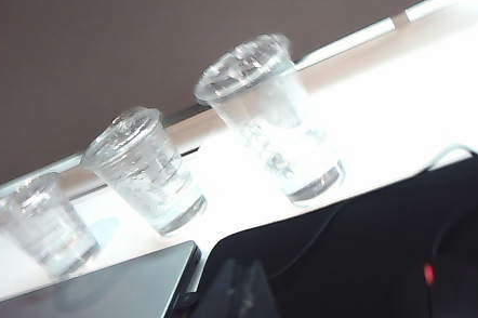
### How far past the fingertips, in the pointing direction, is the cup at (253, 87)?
About 0.276 meters, forward only.

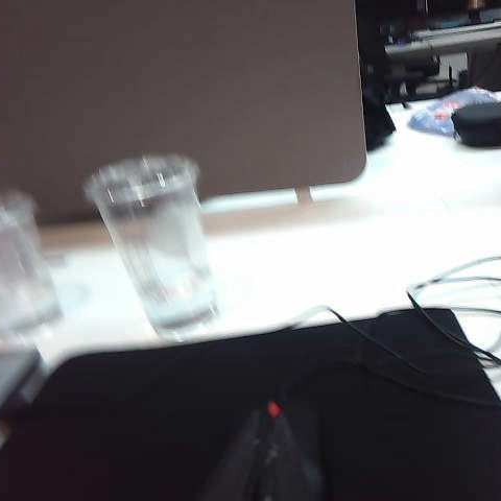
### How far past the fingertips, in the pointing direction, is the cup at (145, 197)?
About 0.274 meters, forward only.

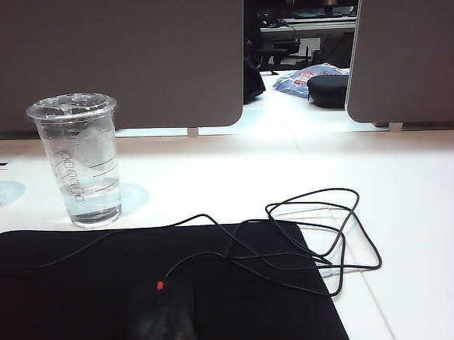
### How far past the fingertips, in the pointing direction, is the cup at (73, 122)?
About 0.279 meters, forward only.

